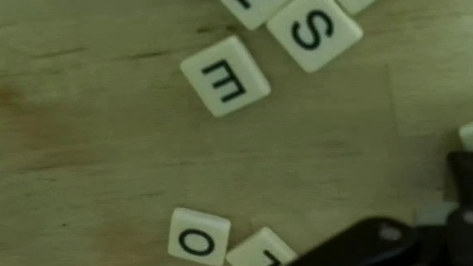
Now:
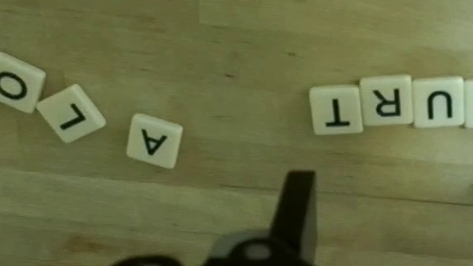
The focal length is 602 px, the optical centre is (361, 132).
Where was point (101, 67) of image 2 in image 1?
[290, 205]
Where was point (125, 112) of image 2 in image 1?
hidden
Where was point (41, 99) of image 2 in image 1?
[230, 250]
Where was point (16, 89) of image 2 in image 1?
[203, 244]
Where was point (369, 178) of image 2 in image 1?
out of view
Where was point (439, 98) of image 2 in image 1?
out of view
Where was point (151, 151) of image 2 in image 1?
out of view
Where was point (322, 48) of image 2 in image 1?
out of view
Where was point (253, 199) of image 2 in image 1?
out of view
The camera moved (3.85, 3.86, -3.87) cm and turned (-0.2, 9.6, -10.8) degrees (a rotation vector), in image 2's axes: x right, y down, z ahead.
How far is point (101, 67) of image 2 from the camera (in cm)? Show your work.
Match in image 1: (290, 205)
Lens distortion: small
Without the rotation = (290, 205) rotated by (0.2, -9.6, 10.8) degrees = (172, 181)
Parallax in y = 181 - 67 = 114 px
Pixels from centre = 181 - 132 = 49 px
Depth = (focal length * move down - pixels from centre * move ahead) / parallax = (602 * 3.86 - 49 * (-3.87)) / 114 = (2323.72 - (-189.63)) / 114 = 2513.35 / 114 = 22.0 cm
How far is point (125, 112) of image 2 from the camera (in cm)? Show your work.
Match in image 1: hidden, so can't triangulate
Depth ~ 23.0 cm
